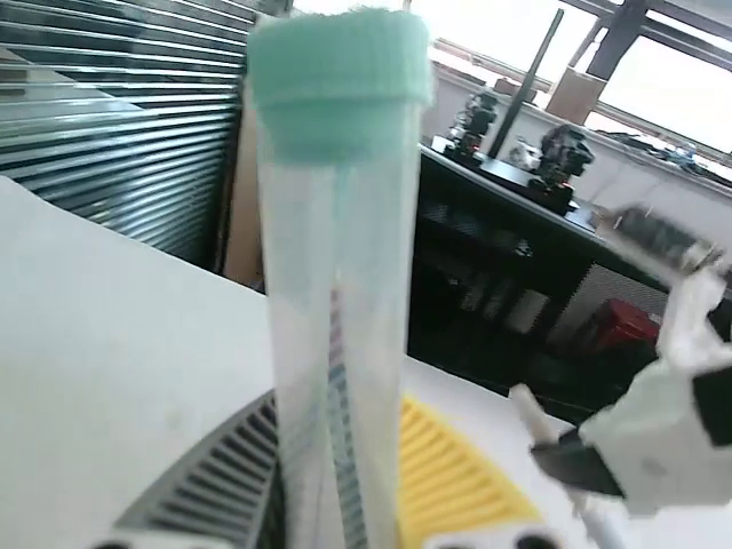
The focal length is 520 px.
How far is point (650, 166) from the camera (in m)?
1.882
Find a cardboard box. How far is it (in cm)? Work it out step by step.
Position in the image: (577, 94)
Edge pixels: (555, 87), (595, 104)
Span in the image = √((595 − 555)² + (104 − 87)²) = 43 px
Physical span ≈ 15.9 cm
Depth = focal length × physical span / span in the image = 520 × 15.9 / 43 = 192.3 cm
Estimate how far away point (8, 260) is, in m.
0.489
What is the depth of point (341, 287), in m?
0.112
